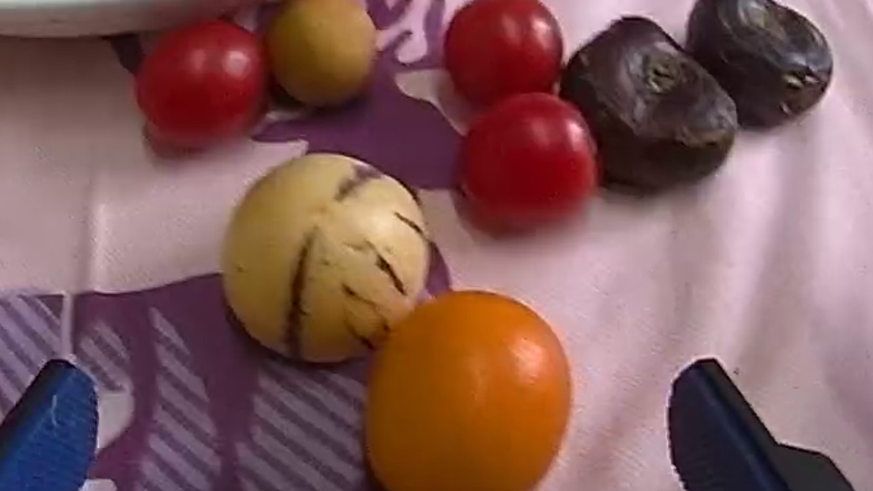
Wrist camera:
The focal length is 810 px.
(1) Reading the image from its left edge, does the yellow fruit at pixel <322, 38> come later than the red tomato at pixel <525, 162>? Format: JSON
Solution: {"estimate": "no"}
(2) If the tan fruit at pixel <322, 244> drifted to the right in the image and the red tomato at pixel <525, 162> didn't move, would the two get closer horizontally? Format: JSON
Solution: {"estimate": "yes"}
